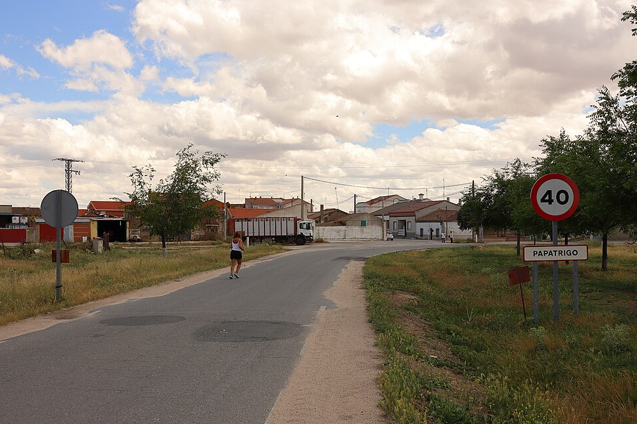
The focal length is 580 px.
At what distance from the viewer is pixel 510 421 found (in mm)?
5185

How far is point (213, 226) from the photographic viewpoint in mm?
78807

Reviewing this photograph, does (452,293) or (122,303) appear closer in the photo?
(122,303)

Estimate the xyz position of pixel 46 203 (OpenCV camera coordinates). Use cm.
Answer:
(-615, -20, 1318)

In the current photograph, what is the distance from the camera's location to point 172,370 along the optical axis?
6.94 metres

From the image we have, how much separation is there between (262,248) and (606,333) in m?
37.7

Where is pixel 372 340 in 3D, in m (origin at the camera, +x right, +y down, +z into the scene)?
(0.85, 2.02, 8.98)

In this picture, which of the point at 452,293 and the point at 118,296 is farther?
the point at 452,293

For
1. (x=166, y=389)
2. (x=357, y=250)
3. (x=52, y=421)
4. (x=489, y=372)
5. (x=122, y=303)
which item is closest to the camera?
(x=52, y=421)

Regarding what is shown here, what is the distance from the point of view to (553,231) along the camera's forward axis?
999 centimetres

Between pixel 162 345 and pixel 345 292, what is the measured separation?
8.24 m

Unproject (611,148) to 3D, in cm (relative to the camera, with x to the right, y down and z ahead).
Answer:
(817, -176, 1600)

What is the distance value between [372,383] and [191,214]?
2652cm

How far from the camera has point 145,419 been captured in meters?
5.17

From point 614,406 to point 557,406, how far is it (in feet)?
2.11

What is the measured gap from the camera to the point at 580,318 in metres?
10.5

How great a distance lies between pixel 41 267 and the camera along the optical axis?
95.9ft

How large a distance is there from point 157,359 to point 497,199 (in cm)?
3683

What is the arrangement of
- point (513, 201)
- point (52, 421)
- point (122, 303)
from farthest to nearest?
point (513, 201)
point (122, 303)
point (52, 421)

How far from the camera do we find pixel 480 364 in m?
8.17

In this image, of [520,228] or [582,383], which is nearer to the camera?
[582,383]

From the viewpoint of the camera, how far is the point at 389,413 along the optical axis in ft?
17.4

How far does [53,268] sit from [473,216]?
98.2 feet
